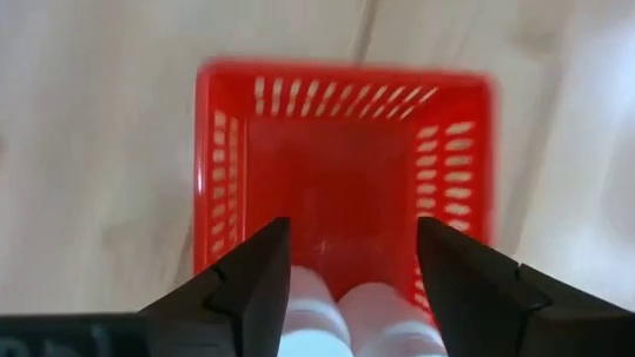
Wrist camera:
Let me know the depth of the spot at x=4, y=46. 173 millimeters.
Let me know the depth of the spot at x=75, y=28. 177 millimeters.
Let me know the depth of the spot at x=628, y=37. 217 millimeters.
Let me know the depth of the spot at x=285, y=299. 96 millimeters.
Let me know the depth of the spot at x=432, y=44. 200 millimeters.
